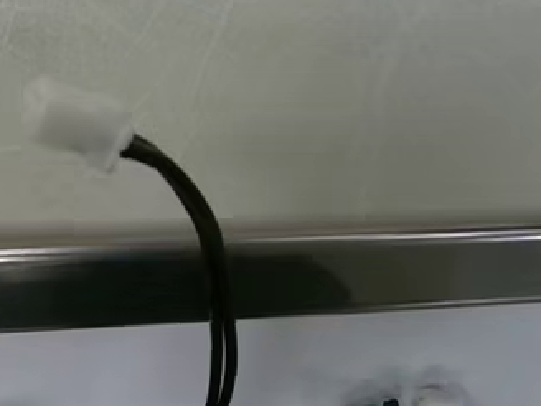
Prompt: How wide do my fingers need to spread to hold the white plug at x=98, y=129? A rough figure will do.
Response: 1 cm

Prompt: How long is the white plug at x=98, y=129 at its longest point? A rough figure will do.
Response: 2 cm

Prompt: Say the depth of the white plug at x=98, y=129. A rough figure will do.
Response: 11 cm

